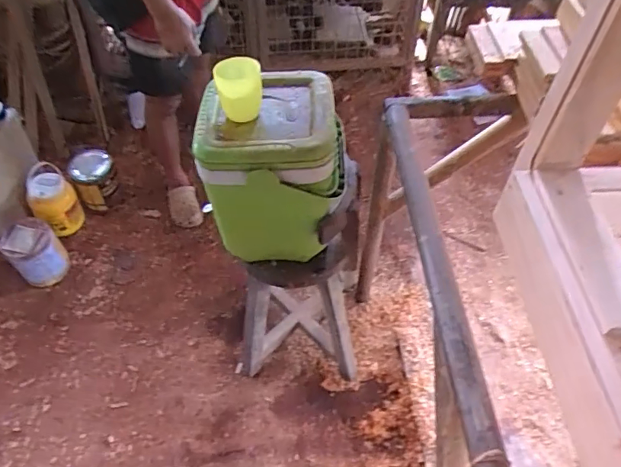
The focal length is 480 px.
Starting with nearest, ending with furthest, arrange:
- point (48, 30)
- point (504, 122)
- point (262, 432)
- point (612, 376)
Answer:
point (612, 376) < point (504, 122) < point (262, 432) < point (48, 30)

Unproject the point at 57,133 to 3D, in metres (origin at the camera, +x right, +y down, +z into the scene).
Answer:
(-1.068, -0.423, 1.995)

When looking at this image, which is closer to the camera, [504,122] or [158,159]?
[504,122]

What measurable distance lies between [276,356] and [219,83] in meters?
0.95

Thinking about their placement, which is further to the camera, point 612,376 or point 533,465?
point 533,465

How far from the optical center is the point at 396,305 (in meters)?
1.65

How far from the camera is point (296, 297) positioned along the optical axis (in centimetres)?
168.4

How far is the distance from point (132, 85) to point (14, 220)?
29.01 inches

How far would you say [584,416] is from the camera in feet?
1.67

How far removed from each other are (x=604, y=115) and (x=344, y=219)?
54.0 cm

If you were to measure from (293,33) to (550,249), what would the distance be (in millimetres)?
1916

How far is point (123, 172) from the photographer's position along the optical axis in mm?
2003

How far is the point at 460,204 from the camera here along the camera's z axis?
2078 millimetres

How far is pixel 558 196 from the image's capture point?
61.9cm

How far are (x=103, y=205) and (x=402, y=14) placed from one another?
1.80 m

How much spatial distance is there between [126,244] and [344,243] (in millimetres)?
1057

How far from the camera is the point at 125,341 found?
159.4 cm

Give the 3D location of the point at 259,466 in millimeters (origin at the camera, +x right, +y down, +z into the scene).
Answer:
(-142, 643, 1329)

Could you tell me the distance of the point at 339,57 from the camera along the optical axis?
7.809ft

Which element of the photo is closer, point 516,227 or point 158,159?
point 516,227

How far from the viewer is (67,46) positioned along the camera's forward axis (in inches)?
72.40

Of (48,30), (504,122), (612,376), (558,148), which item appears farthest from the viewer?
(48,30)

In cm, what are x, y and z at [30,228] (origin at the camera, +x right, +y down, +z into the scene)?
(-95.6, -1.7, 161.4)
